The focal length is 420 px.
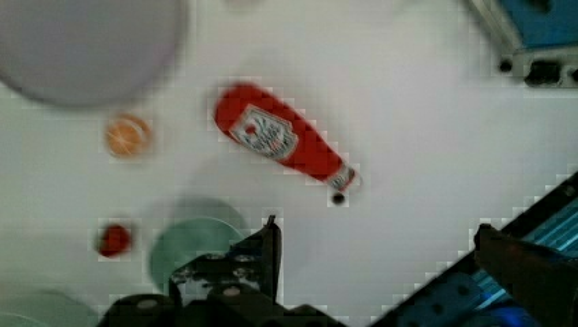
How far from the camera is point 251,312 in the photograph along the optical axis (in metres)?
0.093

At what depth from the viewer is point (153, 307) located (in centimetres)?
9.4

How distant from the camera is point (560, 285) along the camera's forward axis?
0.118 m

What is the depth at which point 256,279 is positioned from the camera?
0.112 m

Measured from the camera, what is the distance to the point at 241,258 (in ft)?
0.408

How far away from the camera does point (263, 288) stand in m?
0.112

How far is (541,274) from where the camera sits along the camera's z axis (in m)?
0.128

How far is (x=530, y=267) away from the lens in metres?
0.134

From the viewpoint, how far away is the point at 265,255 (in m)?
0.126

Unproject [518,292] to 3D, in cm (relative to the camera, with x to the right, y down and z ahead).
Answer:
(7.4, 4.4, 14.1)
